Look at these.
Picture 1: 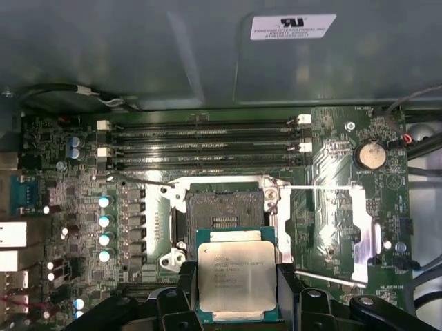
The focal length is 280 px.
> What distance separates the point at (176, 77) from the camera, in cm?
15.8 cm
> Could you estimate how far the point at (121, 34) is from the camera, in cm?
10.9 cm
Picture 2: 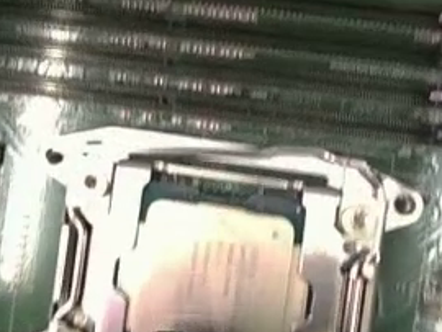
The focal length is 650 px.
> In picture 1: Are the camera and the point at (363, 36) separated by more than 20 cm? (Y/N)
N
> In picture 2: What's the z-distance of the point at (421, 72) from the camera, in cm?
17.3 cm
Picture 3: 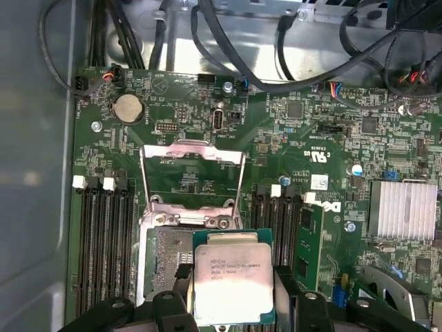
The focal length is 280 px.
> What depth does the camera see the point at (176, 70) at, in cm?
21.5 cm
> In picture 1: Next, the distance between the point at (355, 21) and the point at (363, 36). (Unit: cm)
1.4 cm
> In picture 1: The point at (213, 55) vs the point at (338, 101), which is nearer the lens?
the point at (213, 55)
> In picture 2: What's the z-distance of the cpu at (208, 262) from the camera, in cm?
17.0 cm
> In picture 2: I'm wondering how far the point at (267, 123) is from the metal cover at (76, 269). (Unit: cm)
6.4 cm
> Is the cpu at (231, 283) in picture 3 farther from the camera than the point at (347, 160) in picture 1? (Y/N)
N
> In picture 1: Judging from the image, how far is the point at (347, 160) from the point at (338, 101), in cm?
4.7 cm
